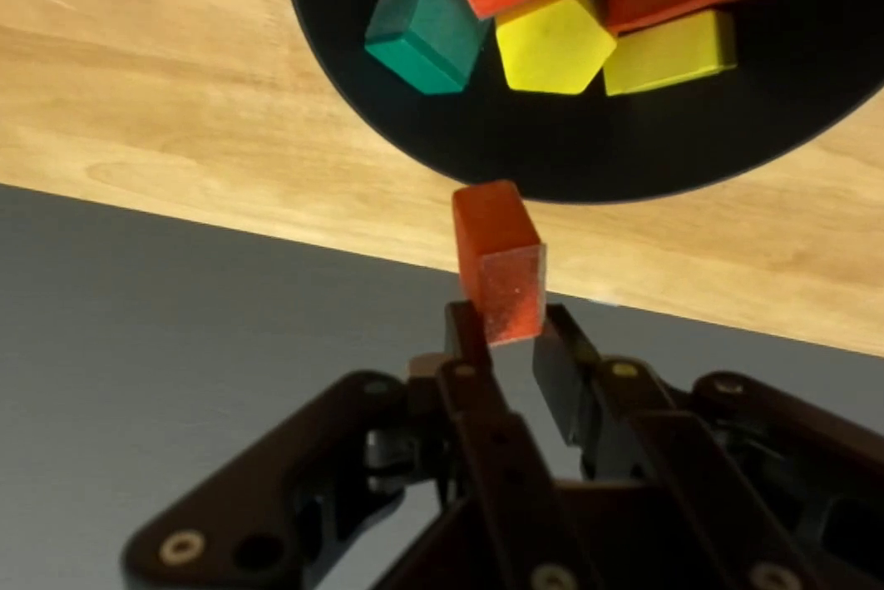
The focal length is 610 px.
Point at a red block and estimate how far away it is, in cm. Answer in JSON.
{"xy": [498, 217], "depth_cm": 15.1}
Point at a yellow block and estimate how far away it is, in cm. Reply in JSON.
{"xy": [554, 47], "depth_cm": 20.4}
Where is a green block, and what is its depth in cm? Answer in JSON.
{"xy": [427, 42], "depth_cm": 20.2}
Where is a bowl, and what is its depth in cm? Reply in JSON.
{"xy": [578, 162], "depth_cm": 23.9}
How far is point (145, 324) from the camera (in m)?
0.458
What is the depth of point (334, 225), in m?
0.404
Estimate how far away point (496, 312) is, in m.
0.155
